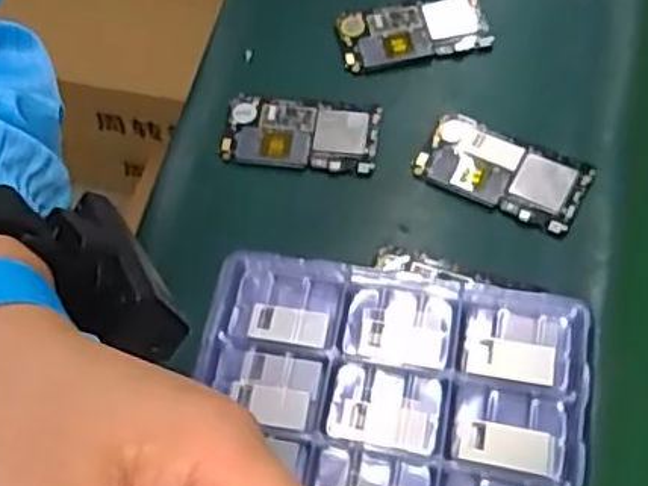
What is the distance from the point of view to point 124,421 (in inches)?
8.23

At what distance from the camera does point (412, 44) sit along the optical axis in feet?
2.282

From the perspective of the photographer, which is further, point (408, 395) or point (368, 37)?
point (368, 37)

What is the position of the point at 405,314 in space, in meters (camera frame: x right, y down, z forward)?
(0.043, 0.039, 0.470)

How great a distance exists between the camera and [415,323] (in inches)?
18.42

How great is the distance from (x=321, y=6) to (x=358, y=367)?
0.379m

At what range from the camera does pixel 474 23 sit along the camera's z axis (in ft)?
2.288

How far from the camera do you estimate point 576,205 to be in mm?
626

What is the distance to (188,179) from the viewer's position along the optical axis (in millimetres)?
668

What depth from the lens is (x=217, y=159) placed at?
26.42 inches

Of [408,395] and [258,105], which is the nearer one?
[408,395]

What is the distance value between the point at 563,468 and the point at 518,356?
2.35 inches

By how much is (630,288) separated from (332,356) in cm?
28.4

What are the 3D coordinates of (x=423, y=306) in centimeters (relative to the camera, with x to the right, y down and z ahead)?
(5.3, 3.5, 47.2)

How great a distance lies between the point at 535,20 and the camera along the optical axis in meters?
0.709

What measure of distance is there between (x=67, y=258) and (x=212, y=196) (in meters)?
0.392

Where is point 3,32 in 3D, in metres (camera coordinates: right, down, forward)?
(-0.125, -0.082, 0.323)

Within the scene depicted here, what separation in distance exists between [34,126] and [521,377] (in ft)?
0.908

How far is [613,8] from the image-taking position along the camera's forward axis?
70.8cm

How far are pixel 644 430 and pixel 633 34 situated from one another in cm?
30.8
